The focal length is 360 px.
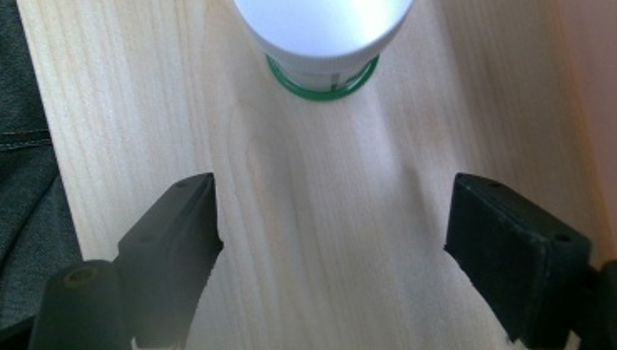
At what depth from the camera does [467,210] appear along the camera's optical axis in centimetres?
8.9

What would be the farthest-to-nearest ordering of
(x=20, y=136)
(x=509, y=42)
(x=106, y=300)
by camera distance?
(x=20, y=136) > (x=509, y=42) > (x=106, y=300)

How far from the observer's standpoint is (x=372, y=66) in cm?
12.4

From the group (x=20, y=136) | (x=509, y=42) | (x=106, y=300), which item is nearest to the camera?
(x=106, y=300)

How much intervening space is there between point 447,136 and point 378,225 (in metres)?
0.04

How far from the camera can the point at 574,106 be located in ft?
0.41

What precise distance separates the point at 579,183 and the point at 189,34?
145 millimetres

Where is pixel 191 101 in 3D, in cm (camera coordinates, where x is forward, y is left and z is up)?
(13.1, 4.3, 2.7)

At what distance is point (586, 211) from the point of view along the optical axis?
0.12m

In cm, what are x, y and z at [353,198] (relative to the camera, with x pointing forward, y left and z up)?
(12.9, -1.6, -0.8)

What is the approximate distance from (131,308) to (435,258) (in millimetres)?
100

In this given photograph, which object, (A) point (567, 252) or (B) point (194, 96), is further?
(B) point (194, 96)

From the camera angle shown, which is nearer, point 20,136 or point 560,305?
point 560,305

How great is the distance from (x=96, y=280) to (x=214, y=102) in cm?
8.2

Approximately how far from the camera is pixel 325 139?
0.13 meters

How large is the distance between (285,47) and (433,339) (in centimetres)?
11.3

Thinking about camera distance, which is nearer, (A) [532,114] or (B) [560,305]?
(B) [560,305]

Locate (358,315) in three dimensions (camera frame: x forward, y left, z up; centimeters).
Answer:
(13.1, -1.8, -5.0)

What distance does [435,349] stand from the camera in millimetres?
129

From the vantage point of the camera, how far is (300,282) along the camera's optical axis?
0.432 ft

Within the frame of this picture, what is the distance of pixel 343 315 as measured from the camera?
13.1cm

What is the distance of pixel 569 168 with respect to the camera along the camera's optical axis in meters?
0.12

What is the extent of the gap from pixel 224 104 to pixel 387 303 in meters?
0.09
